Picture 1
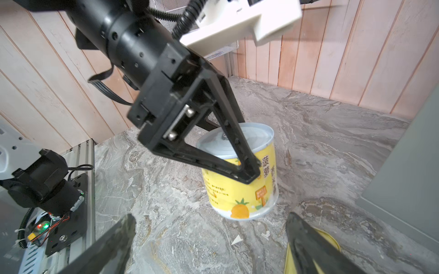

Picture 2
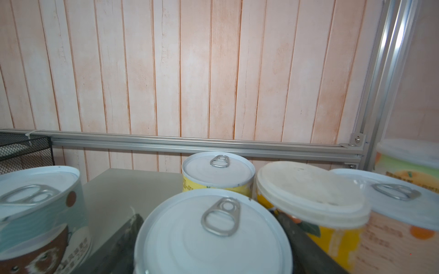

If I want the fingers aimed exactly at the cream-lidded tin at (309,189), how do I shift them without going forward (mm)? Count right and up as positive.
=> (+66, +13)
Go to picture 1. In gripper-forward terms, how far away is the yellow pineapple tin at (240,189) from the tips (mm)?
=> 33
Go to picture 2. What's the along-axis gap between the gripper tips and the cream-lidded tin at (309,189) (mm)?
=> 10
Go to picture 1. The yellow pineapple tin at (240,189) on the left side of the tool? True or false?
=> false
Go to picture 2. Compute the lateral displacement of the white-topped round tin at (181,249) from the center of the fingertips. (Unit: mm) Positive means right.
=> -12
